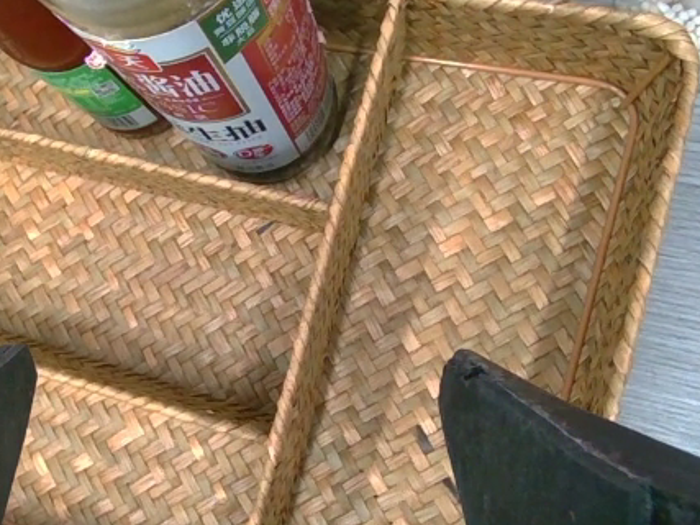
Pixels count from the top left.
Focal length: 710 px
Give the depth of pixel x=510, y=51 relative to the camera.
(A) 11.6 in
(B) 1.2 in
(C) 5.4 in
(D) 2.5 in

(A)

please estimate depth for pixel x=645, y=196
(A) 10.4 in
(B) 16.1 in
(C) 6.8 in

(A)

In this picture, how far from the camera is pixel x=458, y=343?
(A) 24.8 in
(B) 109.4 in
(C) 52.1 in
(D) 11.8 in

(D)

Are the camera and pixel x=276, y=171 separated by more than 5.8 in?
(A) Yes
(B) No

(A)

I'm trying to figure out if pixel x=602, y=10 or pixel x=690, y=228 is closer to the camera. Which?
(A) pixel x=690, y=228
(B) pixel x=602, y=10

(B)

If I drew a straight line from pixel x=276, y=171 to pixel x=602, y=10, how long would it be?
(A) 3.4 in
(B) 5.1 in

(B)

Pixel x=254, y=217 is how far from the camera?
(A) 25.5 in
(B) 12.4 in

(B)

